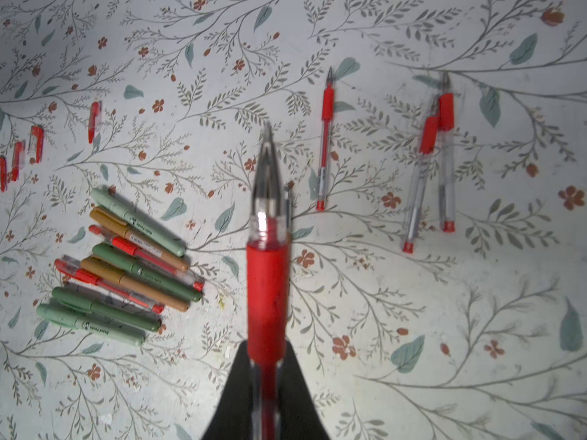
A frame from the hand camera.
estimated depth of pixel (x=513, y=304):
0.21 meters.
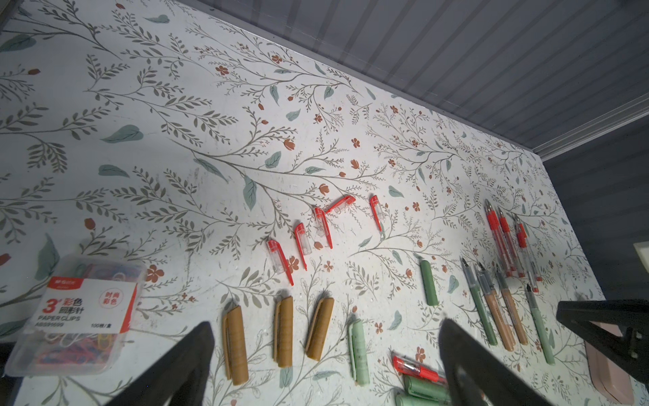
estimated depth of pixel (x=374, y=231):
0.32 meters.
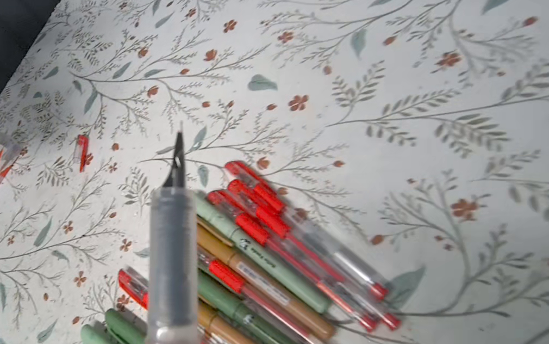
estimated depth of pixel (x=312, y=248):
0.26 meters.
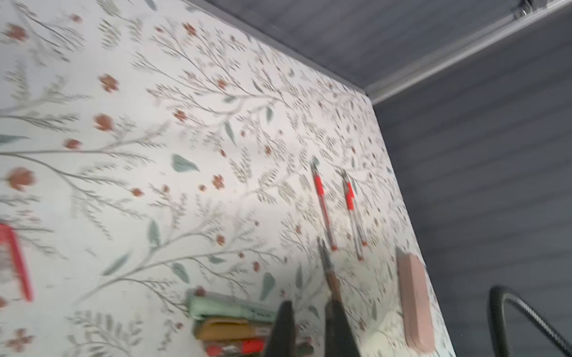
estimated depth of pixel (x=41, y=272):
0.23 meters.
